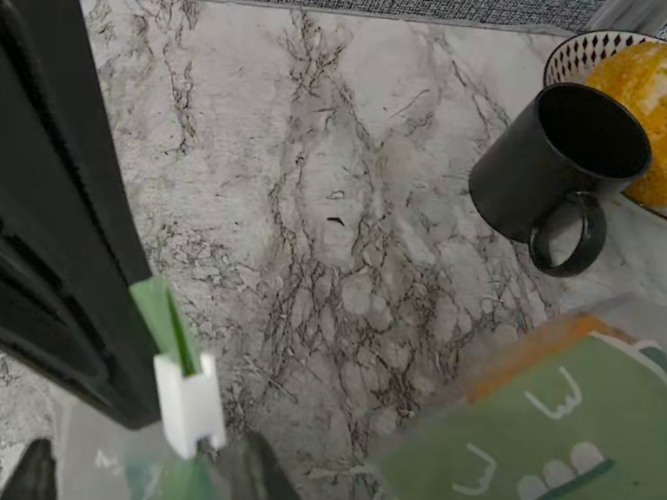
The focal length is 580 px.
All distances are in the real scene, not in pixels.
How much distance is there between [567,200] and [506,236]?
2.69 inches

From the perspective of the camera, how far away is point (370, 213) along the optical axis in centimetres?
52.9

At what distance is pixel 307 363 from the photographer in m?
0.46

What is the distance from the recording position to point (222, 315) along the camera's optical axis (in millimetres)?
448

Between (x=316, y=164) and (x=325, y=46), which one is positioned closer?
(x=316, y=164)

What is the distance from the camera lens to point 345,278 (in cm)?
49.6

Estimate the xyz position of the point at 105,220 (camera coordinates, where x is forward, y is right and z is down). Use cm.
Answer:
(9.7, -3.9, -0.4)

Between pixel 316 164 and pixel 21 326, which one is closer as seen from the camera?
pixel 21 326

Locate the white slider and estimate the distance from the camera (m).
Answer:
(188,393), 0.100 m

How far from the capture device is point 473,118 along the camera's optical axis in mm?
610

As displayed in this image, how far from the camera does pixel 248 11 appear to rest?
1.930ft

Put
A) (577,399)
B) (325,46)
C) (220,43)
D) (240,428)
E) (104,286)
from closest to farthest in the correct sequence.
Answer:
(104,286)
(577,399)
(240,428)
(220,43)
(325,46)

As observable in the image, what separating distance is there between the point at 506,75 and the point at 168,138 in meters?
0.35

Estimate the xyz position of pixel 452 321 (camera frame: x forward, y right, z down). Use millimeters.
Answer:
(510, 82, 46)

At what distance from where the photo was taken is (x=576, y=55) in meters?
0.64

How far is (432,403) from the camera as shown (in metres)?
0.48

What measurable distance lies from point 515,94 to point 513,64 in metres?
0.04

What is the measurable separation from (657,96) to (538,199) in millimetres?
147
